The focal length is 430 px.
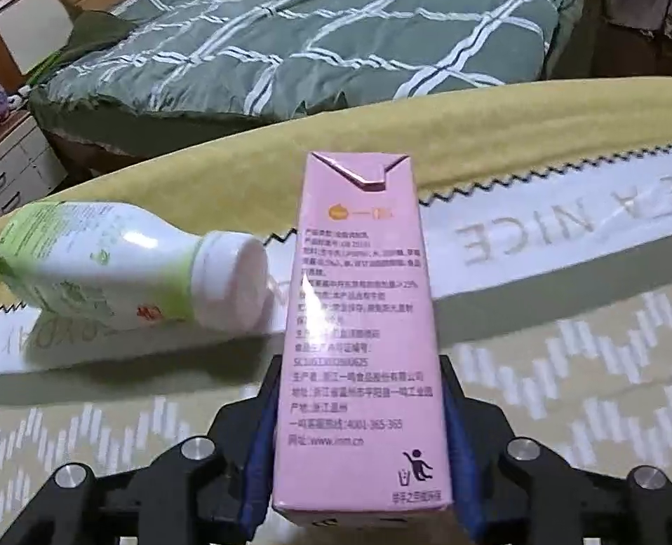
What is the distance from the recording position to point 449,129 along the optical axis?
0.215 metres

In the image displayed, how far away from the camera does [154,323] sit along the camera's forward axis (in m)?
0.177

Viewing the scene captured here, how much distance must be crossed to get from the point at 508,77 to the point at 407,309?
0.615 m

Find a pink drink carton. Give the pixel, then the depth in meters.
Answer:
(356, 337), 0.109 meters

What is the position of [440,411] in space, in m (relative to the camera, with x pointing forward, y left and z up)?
(0.095, -0.024, -0.032)

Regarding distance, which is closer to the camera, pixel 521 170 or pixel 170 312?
pixel 170 312

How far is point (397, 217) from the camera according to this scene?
0.137 meters

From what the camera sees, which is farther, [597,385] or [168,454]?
[597,385]

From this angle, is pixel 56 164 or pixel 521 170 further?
pixel 56 164

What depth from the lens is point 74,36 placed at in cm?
141.0

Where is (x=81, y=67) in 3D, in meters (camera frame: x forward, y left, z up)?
(1.224, 0.926, 0.725)

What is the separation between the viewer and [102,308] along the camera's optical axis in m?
0.172

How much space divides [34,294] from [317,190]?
0.155 metres

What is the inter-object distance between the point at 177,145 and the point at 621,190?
95.4 cm

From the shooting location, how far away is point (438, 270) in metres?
0.182

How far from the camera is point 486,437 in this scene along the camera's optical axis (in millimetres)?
82

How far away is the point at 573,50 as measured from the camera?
863mm

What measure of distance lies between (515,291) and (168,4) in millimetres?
2042

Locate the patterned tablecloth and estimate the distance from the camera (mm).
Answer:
(644, 400), 126 mm
